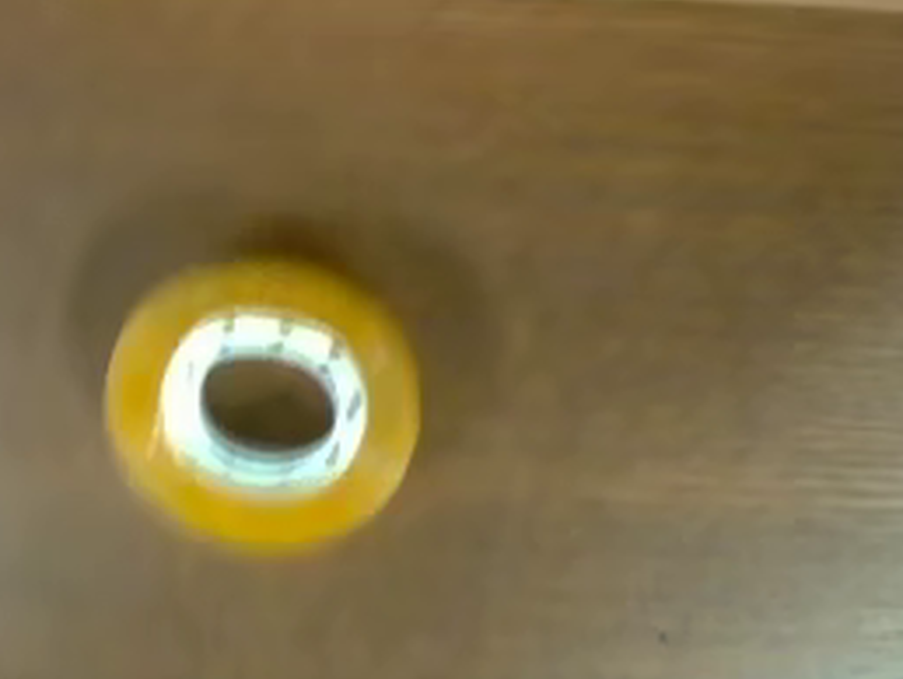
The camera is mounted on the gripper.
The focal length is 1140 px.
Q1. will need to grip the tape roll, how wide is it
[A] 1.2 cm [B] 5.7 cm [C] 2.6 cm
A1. B

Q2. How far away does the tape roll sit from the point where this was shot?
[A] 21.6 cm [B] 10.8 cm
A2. A

